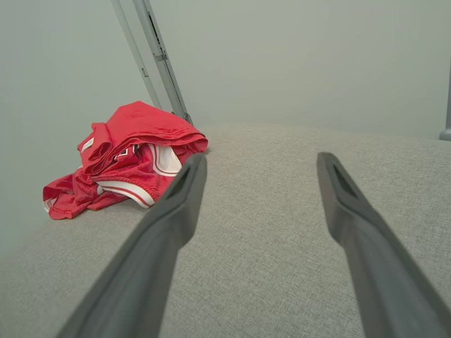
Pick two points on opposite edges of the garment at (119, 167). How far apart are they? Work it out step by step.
Real size ≈ 22.8 cm
Edges: (71, 218), (171, 113)
Apparent size = sqrt((171 - 71)^2 + (218 - 113)^2) = 145 px
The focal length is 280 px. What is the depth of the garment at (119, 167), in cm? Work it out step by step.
Distance from the camera = focal length * real size / apparent size = 280 * 22.8 / 145 = 44.0 cm
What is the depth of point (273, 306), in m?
0.22
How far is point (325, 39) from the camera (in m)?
0.73
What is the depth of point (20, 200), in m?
0.85
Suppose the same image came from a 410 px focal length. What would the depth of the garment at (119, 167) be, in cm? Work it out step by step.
Distance from the camera = focal length * real size / apparent size = 410 * 22.8 / 145 = 64.5 cm
